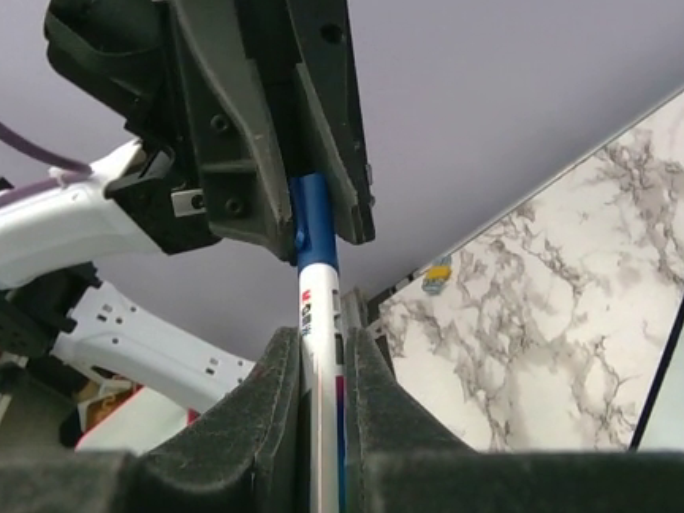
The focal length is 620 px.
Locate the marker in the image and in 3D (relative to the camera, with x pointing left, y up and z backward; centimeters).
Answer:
[319,341], at (0.5, -1.7, -12.7)

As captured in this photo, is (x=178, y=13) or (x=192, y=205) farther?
(x=192, y=205)

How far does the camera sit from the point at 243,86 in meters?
0.194

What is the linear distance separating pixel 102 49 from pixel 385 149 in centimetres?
51.5

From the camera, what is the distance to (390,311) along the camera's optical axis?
0.814m

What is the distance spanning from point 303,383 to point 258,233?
10.9 cm

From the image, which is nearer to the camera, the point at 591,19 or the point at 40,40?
the point at 40,40

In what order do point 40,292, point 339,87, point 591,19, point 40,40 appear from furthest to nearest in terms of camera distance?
point 591,19 > point 40,40 > point 40,292 > point 339,87

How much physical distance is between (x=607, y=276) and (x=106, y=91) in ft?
1.626

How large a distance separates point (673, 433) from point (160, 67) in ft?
1.139

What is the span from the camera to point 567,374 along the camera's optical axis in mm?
571

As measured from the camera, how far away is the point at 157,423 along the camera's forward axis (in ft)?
3.149

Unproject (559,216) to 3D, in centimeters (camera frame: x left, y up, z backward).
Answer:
(-25.3, 4.7, -71.6)

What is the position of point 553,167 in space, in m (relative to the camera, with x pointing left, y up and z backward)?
(-0.279, 0.118, -0.811)

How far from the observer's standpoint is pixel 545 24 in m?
0.710

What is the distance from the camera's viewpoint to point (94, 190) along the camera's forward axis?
39.0 centimetres

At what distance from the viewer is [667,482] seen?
1.31 inches

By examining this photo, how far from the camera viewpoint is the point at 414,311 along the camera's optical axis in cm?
78.1
